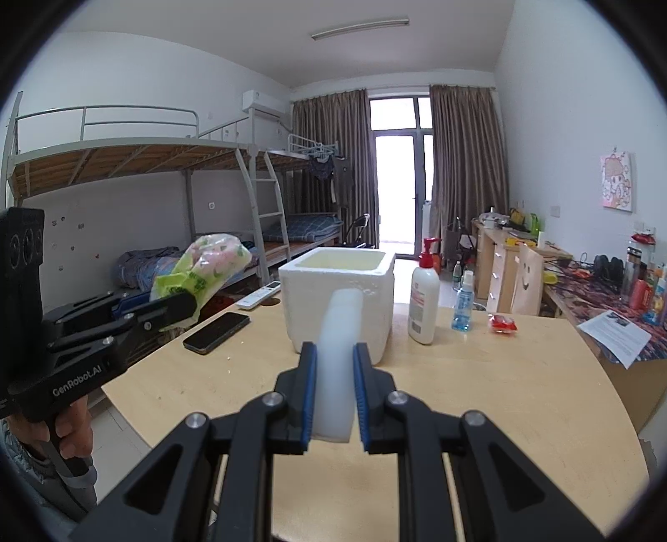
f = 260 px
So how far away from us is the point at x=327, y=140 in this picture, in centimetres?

354.3 centimetres.

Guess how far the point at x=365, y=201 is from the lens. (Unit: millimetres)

3690 millimetres.

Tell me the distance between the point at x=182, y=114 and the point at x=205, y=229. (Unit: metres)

1.412 metres.

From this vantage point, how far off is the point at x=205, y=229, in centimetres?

264.0 centimetres.

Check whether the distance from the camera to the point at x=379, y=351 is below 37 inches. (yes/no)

Yes.

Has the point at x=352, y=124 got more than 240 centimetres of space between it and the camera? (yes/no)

Yes.

